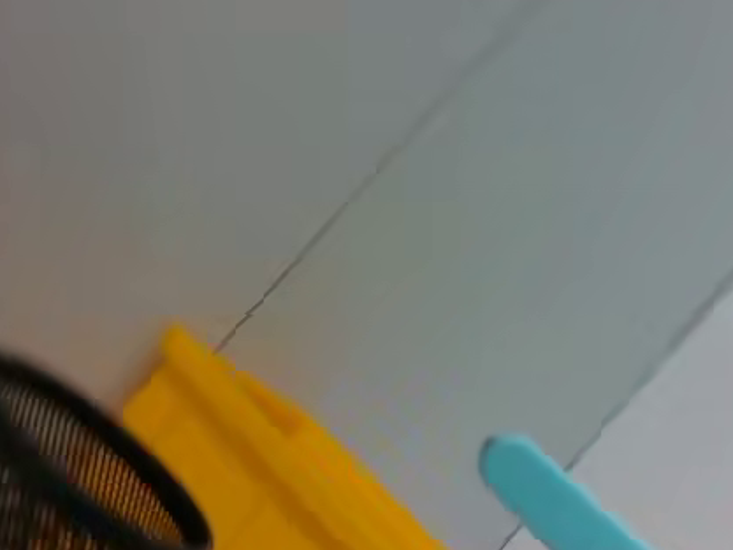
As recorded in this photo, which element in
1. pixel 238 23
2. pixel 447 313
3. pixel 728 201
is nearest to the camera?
pixel 238 23

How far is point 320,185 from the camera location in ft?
1.614

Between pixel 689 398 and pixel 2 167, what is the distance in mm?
598

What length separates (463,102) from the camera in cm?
51.4

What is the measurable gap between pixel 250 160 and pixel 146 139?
53 millimetres

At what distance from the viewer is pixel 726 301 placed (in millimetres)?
810

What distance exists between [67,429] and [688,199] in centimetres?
51.8

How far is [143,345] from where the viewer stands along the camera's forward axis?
486 mm

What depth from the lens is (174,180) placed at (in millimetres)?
441

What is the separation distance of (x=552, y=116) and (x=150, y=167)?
229 millimetres

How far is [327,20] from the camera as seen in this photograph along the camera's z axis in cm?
43.7

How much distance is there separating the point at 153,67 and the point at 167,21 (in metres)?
0.019

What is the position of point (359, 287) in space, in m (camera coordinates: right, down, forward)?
(-0.004, 0.006, 0.553)

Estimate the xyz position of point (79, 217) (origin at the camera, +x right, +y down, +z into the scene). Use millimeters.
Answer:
(-114, -23, 424)

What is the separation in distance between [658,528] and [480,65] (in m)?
0.441

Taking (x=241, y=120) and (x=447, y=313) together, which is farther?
(x=447, y=313)

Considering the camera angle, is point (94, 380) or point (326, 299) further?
point (326, 299)

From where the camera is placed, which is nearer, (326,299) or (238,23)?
(238,23)

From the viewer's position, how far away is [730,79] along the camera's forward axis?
0.634 m

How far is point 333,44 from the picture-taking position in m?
0.446

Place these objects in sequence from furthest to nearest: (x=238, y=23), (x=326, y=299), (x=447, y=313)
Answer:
(x=447, y=313) → (x=326, y=299) → (x=238, y=23)

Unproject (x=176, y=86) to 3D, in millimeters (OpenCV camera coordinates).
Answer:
(-74, -74, 414)

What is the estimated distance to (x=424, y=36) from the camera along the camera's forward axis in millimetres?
473
